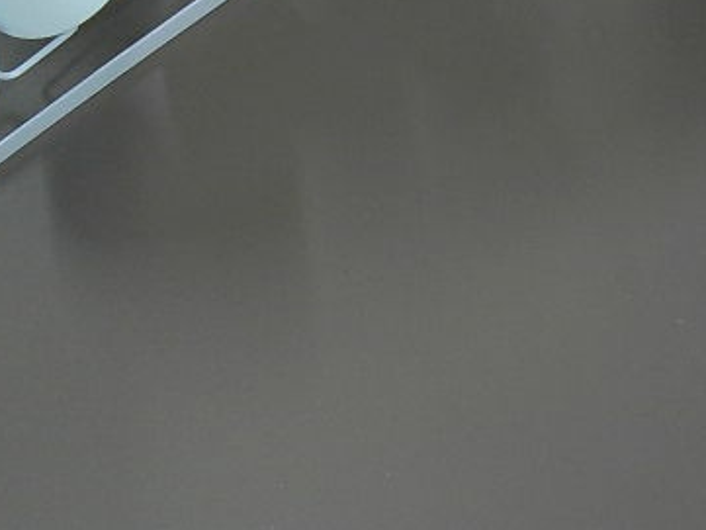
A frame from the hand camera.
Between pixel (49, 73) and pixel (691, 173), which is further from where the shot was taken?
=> pixel (49, 73)
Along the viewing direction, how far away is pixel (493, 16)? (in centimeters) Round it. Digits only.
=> 39
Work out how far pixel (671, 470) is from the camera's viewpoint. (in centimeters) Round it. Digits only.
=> 37
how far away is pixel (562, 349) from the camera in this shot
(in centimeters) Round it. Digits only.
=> 38
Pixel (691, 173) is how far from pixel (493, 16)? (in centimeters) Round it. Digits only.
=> 11
